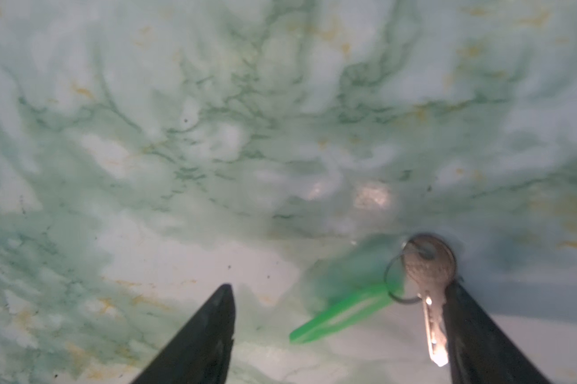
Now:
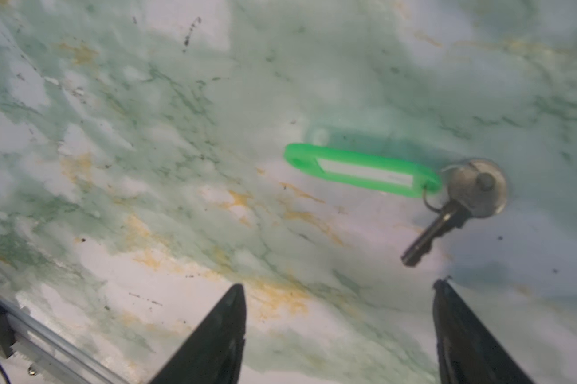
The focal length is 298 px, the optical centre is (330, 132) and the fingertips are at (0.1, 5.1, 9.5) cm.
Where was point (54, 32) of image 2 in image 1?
out of view
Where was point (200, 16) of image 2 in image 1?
[21, 194]
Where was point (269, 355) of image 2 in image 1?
out of view
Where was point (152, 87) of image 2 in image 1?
[26, 247]
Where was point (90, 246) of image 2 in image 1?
[62, 378]
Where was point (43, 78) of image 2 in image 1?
out of view
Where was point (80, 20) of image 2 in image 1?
out of view
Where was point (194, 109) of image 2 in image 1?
[50, 252]
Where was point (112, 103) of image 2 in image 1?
[15, 266]
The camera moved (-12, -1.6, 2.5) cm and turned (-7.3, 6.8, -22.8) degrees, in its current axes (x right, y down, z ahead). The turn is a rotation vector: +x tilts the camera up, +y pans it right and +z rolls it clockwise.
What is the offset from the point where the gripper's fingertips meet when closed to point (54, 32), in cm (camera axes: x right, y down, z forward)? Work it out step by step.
Match in image 1: out of view, so can't triangulate
Estimated depth ≈ 12.5 cm
Right of the camera ≈ -11.7 cm
Down from the camera ≈ -3.9 cm
Offset = (right, down, depth) − fingertips = (-11.7, -3.9, 12.5) − (0.1, 5.1, 9.5) = (-11.8, -9.0, 3.0) cm
Between the fingers? no
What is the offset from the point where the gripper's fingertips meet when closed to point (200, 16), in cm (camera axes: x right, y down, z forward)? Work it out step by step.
Match in image 1: (21, 194)
Lens distortion: small
Corrected for the turn = (21, 194) rotated by (7.3, -6.8, 22.8) degrees = (-58, 11)
Disparity in x = -58 − 200 = -258 px
Pixels from centre = -58 − 330 = -388 px
Depth = (focal length × move right − pixels from centre × move ahead) / disparity = (298 × (-12) − (-388) × 2.5) / (-258) = (-3576 − (-970)) / (-258) = -2606 / (-258) = 10.1 cm
Right of the camera ≈ -4.4 cm
Down from the camera ≈ -3.7 cm
Offset = (right, down, depth) − fingertips = (-4.4, -3.7, 10.1) − (0.1, 5.1, 9.5) = (-4.5, -8.8, 0.6) cm
Between the fingers? no
